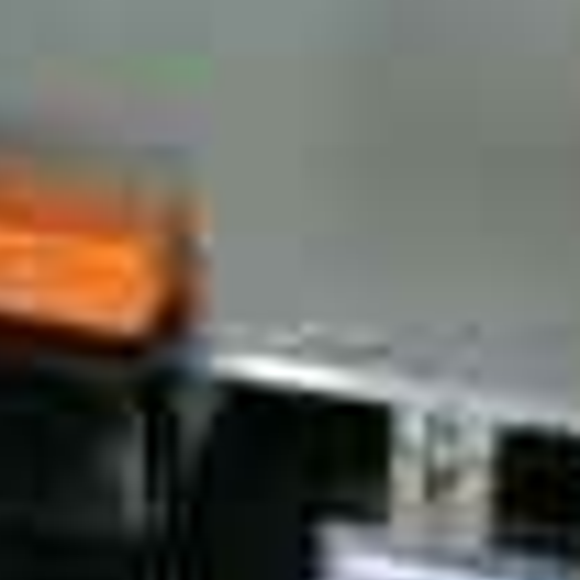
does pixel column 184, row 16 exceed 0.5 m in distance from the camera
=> No
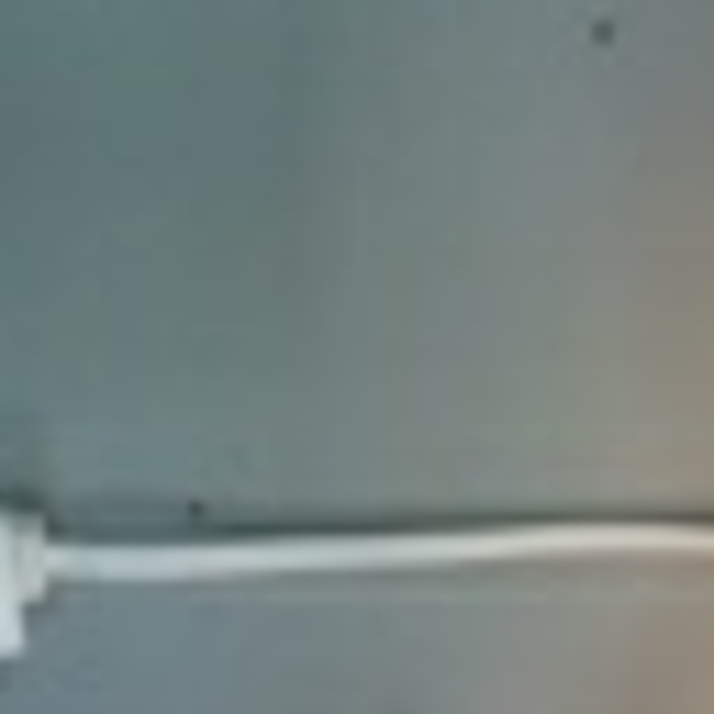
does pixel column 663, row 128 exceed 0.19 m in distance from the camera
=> Yes
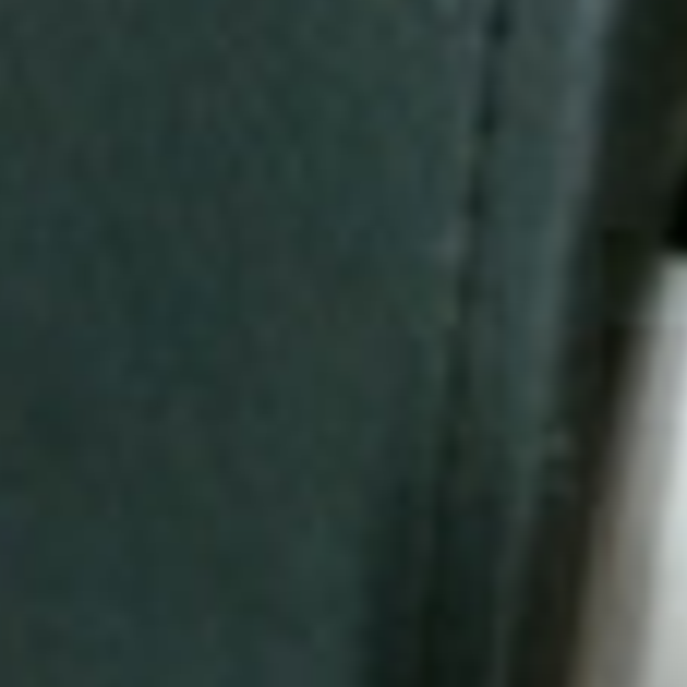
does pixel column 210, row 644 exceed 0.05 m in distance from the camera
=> Yes
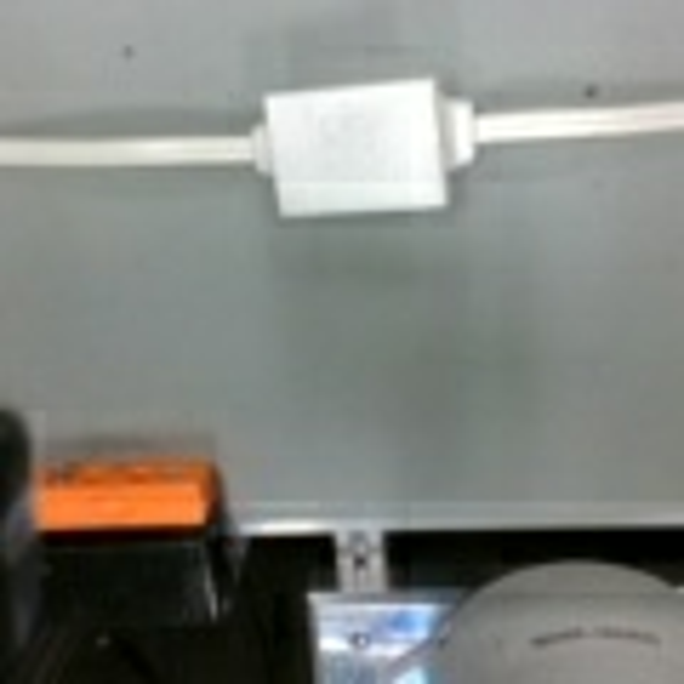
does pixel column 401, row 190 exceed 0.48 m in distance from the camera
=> No
